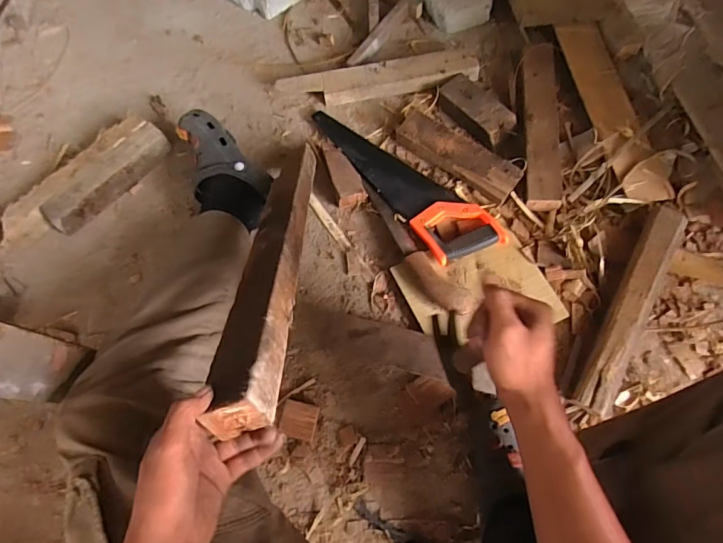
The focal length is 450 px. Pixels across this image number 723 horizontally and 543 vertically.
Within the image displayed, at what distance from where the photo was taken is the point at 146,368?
474 millimetres

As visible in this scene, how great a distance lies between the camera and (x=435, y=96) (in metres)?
0.898

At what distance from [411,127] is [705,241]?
554 millimetres

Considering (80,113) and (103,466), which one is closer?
(103,466)

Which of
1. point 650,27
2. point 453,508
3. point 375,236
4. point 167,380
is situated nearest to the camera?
point 167,380

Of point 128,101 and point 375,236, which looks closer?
point 375,236

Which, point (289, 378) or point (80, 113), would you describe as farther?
point (80, 113)

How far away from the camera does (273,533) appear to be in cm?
41.5

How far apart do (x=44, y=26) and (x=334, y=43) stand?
2.186 feet

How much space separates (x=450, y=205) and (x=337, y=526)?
1.775ft

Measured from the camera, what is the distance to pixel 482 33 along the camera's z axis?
0.977 meters

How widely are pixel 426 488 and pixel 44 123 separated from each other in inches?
39.48

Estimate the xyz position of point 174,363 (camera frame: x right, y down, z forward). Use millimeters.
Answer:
(-203, 100, 492)

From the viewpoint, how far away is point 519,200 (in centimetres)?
80.1

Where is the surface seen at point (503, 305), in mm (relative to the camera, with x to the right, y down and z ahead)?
(121, 29, 387)

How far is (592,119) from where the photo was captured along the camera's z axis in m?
0.876

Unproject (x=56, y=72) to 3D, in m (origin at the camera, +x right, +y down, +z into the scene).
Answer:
(-0.659, -0.430, 0.981)

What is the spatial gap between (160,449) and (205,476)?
0.194 feet

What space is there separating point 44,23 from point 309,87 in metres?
0.658

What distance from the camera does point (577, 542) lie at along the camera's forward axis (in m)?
0.324

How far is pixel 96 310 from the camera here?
788 mm

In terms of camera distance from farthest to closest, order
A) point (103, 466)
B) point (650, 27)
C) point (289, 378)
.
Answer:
point (650, 27)
point (289, 378)
point (103, 466)

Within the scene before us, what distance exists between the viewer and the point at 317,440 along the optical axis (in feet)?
2.314
